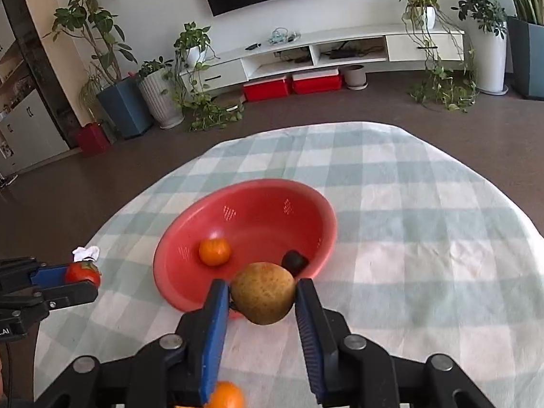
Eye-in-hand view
Let's figure out how wide the brown round fruit at (263, 287) is.
=> approx. 26 mm
I'd like to know which is nearer the camera: the brown round fruit at (263, 287) or the orange fruit at (226, 402).
=> the brown round fruit
Who's farther from the camera here, the red tomato at (85, 270) or the red bowl?
=> the red bowl
how far apart the orange fruit at (226, 402) and the brown round fruit at (263, 287)
=> approx. 151 mm
What distance is there between the red bowl at (266, 218) and the red tomato at (85, 270)?
=> approx. 227 mm
